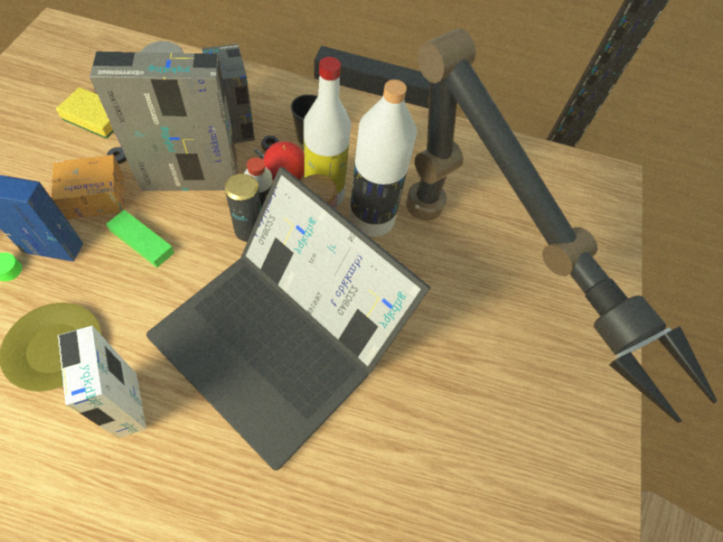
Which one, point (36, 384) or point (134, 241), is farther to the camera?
point (134, 241)

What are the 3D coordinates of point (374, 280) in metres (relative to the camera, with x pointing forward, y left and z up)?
(0.776, -0.020, -0.014)

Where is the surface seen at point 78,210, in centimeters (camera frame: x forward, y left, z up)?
(91.2, 49.6, 10.7)

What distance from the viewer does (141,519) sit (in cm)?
71.0

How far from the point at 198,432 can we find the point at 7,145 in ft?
2.241

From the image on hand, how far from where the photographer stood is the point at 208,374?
802mm

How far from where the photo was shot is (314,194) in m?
0.796

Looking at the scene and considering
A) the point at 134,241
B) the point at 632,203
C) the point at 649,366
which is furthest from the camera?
the point at 649,366

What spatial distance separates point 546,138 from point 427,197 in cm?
169.7

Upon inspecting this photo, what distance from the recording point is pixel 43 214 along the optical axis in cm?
78.2

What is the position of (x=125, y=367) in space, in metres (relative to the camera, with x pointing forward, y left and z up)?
(0.746, 0.338, -0.138)

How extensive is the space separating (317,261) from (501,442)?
399 millimetres

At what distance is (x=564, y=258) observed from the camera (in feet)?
2.637

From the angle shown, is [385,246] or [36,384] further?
[385,246]

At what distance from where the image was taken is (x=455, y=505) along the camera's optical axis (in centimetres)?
75.3

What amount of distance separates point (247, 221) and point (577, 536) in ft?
2.284

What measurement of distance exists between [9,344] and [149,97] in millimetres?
434

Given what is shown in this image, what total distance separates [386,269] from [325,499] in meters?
0.340

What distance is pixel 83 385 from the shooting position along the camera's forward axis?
605 mm

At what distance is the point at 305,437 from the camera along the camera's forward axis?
0.769 metres

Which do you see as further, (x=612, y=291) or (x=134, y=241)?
(x=134, y=241)

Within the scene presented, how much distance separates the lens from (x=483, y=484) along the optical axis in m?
0.770

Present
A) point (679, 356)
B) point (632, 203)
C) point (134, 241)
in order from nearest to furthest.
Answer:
point (679, 356)
point (134, 241)
point (632, 203)
